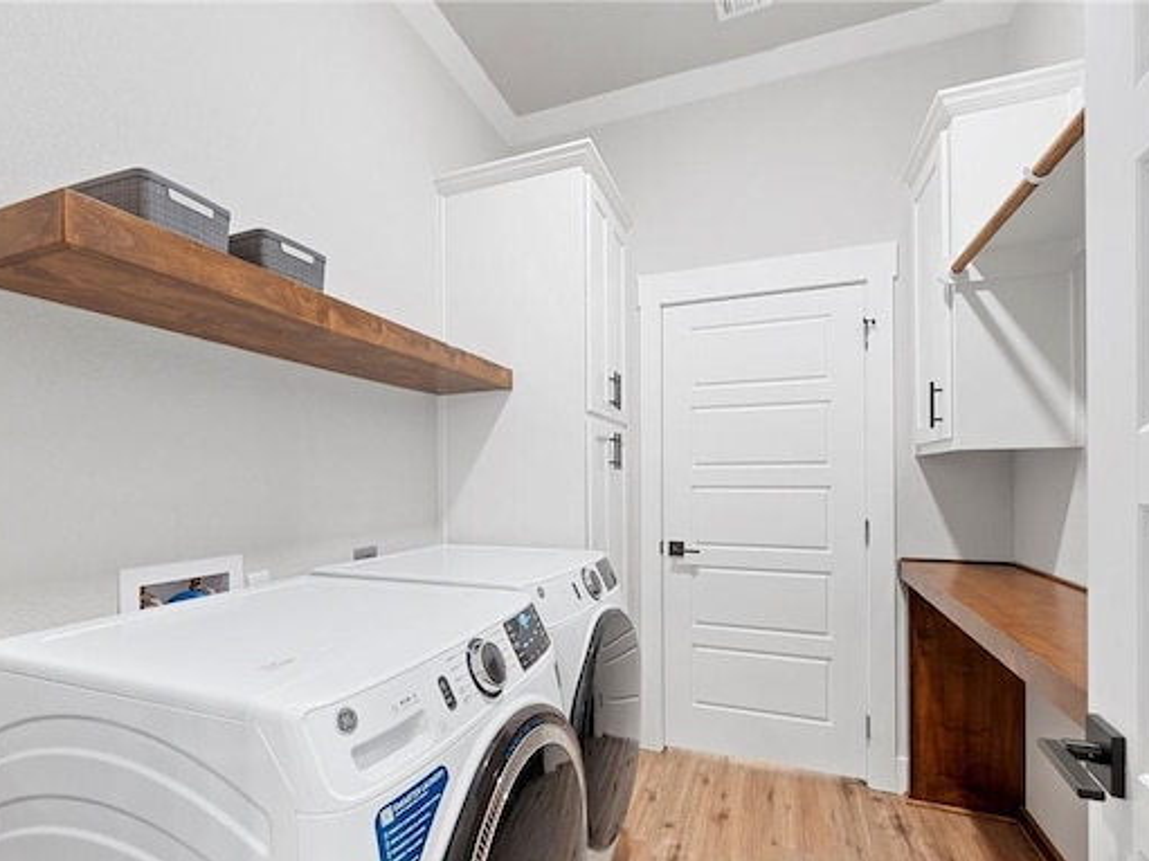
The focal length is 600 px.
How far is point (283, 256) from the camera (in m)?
1.205
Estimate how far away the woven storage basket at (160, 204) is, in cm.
96.9
